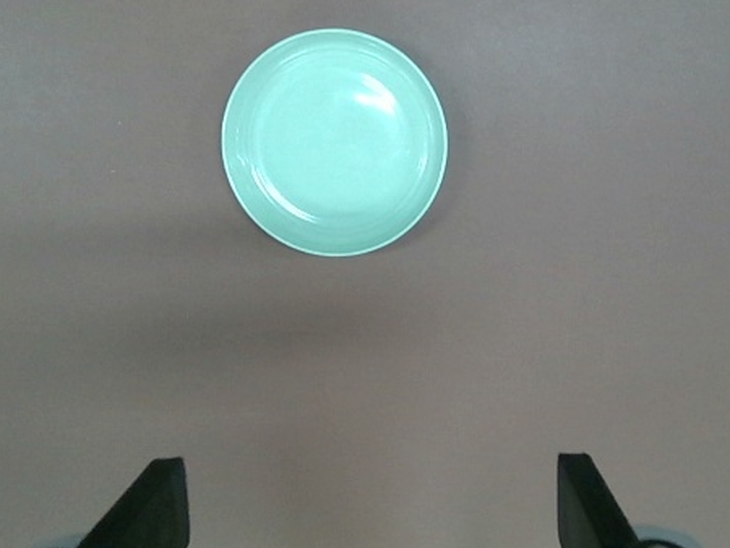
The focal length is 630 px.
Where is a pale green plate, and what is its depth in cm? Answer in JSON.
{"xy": [333, 120], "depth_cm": 56.5}
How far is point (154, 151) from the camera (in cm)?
57.3
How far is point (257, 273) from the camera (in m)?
0.59
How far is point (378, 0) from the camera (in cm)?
54.8
